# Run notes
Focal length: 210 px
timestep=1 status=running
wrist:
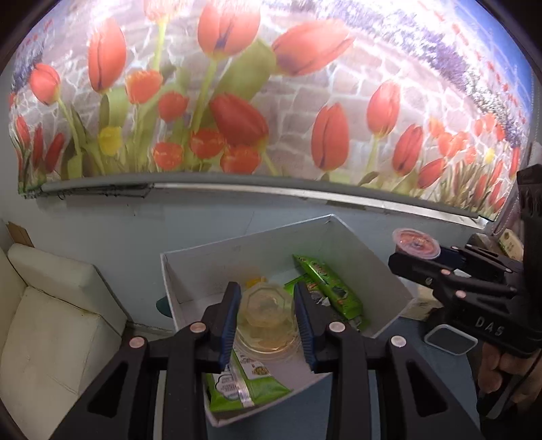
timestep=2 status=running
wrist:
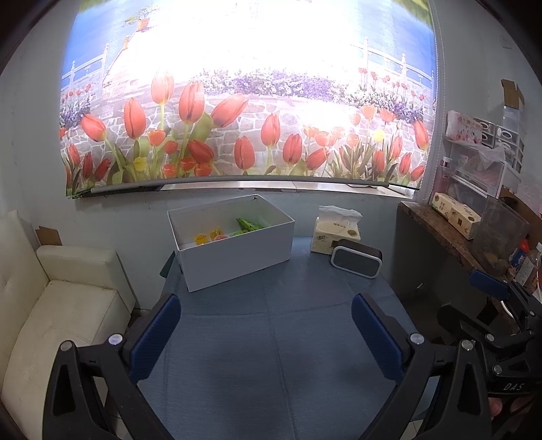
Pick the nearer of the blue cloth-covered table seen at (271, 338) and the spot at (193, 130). blue cloth-covered table seen at (271, 338)
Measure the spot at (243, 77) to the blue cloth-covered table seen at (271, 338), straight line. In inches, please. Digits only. 25.6
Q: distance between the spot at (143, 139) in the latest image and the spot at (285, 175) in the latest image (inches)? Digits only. 18.3
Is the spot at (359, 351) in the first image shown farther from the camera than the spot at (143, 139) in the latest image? No.
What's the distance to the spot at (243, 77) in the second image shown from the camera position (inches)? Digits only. 18.2
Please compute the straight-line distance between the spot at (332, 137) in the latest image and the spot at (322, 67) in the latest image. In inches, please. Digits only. 9.1
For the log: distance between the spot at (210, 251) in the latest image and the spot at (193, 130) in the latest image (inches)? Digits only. 14.5
